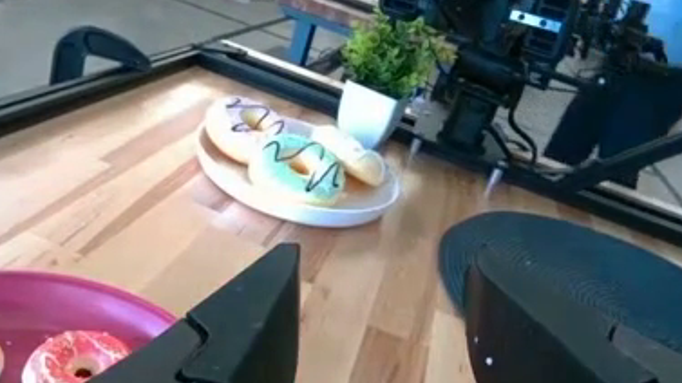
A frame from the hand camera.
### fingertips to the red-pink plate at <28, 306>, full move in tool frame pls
Move 169 millimetres left, 109 millimetres down and 159 millimetres forward.

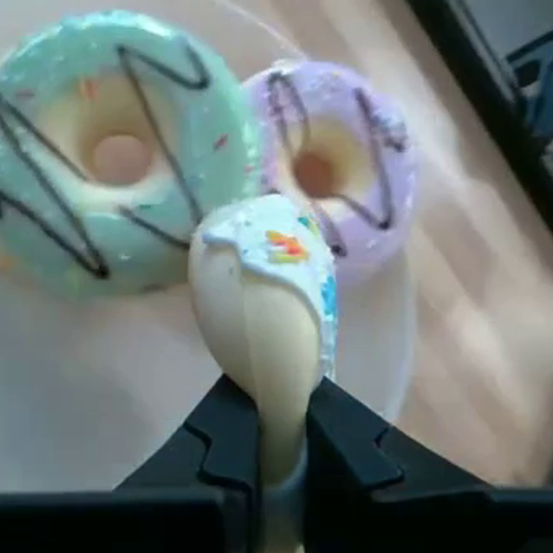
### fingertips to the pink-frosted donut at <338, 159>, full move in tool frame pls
Move 31 millimetres right, 33 millimetres up and 99 millimetres forward.

